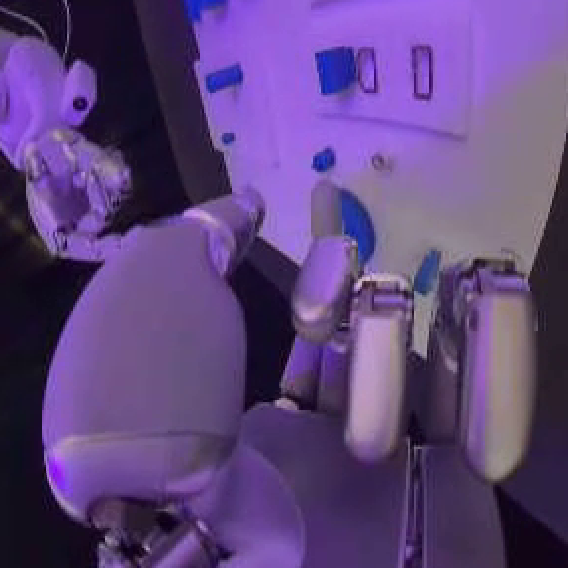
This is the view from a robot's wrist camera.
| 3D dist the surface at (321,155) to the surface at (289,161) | 6 cm |
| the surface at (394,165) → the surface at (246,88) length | 17 cm |
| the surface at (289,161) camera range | 26 cm |
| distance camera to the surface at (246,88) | 24 cm |
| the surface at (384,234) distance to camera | 20 cm |
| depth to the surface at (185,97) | 41 cm |
